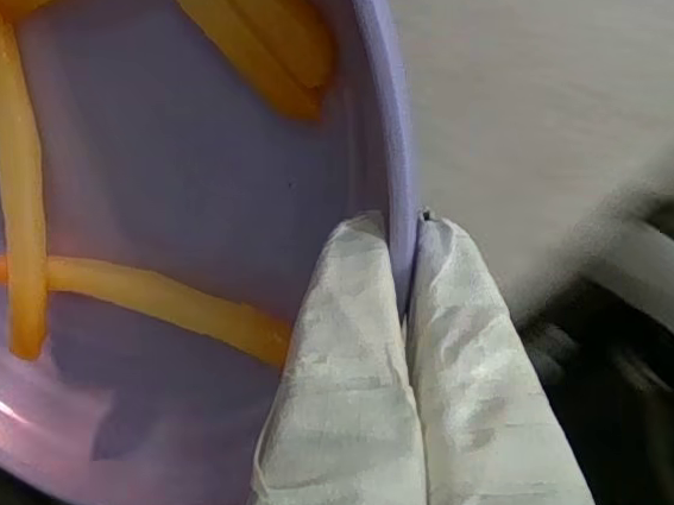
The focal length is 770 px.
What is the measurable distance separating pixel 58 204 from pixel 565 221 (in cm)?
16.8

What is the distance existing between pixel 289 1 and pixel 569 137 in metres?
0.14

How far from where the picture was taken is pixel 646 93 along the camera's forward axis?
0.25 metres

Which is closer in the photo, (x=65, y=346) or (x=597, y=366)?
(x=65, y=346)

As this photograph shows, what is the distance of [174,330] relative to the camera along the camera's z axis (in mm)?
191

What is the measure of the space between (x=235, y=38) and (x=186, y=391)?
8.6 cm

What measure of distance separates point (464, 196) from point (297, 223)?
12.6 cm

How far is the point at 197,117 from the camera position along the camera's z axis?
0.17m

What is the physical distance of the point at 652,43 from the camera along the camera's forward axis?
245 millimetres

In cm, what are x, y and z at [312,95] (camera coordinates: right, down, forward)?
(-0.5, -3.1, 15.3)

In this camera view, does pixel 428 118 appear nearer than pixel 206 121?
No

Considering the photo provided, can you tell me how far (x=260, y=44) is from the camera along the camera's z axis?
15.0 centimetres

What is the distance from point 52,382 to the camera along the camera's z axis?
202 mm

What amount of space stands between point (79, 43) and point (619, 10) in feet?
0.54

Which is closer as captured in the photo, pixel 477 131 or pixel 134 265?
pixel 134 265

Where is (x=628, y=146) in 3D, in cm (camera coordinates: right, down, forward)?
(9.5, -3.4, 25.4)

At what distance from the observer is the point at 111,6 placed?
173 mm

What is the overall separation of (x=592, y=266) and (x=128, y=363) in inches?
6.64

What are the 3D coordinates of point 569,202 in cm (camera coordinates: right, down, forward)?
(8.0, -1.7, 26.6)

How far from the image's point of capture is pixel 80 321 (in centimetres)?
20.0

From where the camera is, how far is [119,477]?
0.612 ft
